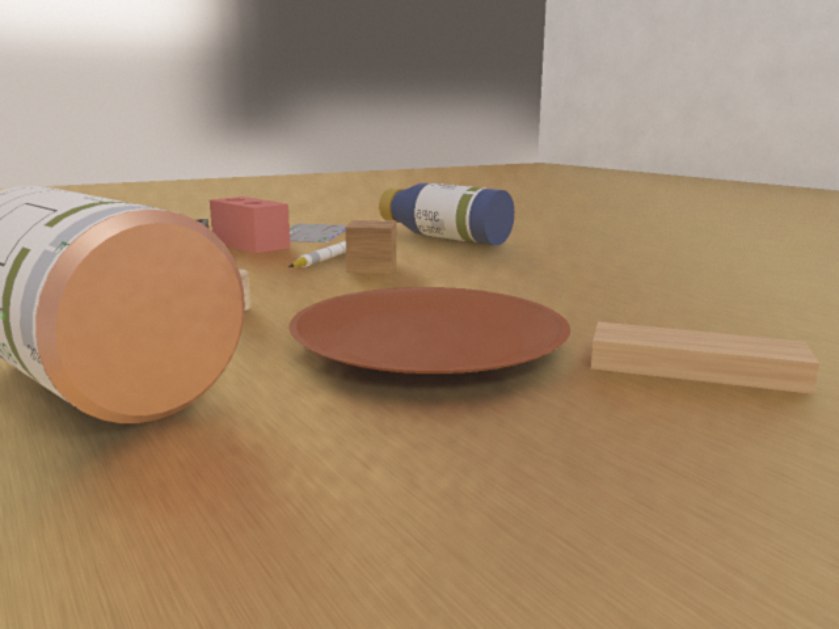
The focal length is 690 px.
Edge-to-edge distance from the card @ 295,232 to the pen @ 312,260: 1.2 inches
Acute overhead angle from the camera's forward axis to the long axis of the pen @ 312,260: 23°
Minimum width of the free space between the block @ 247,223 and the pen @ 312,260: 1.7 inches
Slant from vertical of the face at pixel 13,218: 57°
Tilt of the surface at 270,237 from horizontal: 90°
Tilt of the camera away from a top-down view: 73°
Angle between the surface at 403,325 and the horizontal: 0°
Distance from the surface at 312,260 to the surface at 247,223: 3.1 inches
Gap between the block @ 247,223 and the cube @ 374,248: 3.1 inches
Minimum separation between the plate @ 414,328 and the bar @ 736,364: 0.4 inches
